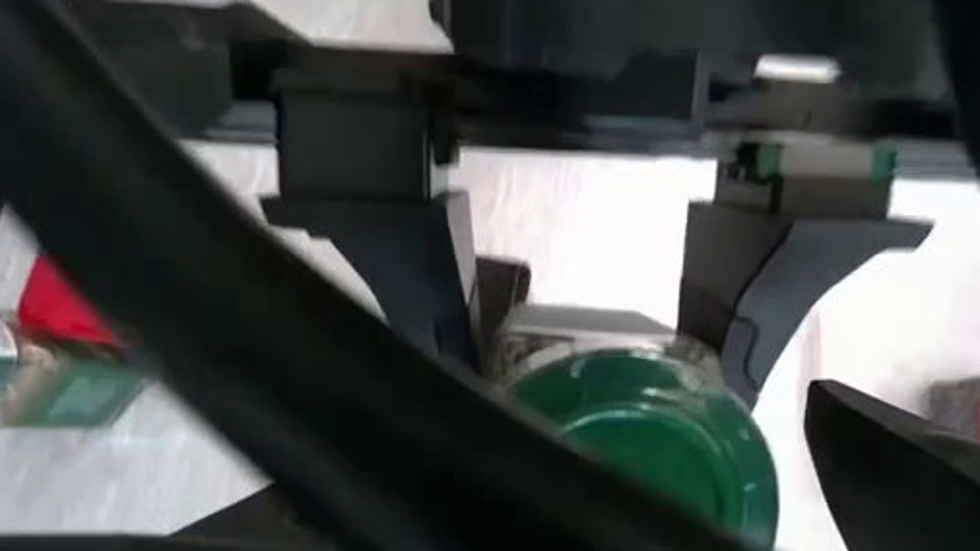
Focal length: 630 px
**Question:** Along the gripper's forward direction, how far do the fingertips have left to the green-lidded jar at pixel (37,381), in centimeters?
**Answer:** 15.4 centimeters

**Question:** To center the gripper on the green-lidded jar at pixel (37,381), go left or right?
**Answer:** left

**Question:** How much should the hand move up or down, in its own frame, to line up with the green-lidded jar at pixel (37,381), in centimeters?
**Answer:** 7.9 centimeters down

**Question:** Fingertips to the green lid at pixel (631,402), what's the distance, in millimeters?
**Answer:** 22 millimeters

